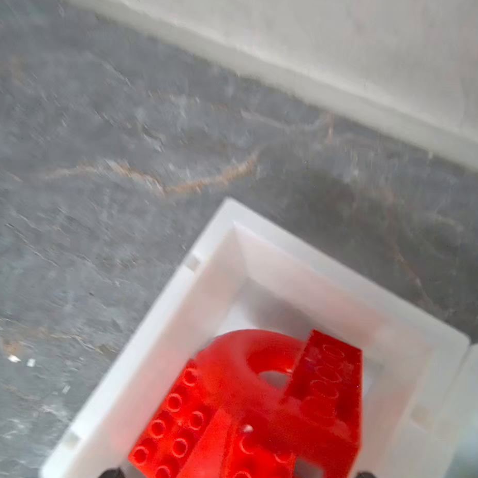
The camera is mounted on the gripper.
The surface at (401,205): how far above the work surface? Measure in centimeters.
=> Relative to the work surface, the height of the surface at (401,205) is 0.0 centimetres.
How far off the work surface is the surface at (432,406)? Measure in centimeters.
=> Measured up from the work surface, the surface at (432,406) is at 8.0 centimetres.
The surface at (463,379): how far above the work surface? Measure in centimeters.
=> Measured up from the work surface, the surface at (463,379) is at 8.0 centimetres.
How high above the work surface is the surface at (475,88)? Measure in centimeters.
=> Relative to the work surface, the height of the surface at (475,88) is 2.1 centimetres.
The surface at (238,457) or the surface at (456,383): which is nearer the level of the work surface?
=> The one that's lower is the surface at (238,457).
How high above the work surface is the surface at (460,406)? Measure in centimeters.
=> Relative to the work surface, the height of the surface at (460,406) is 8.0 centimetres.
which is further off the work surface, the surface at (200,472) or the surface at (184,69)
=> The one that's higher is the surface at (200,472).
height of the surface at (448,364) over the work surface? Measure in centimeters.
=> Measured up from the work surface, the surface at (448,364) is at 8.0 centimetres.
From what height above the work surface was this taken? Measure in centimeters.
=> The lens's height over the work surface is 22.7 centimetres.
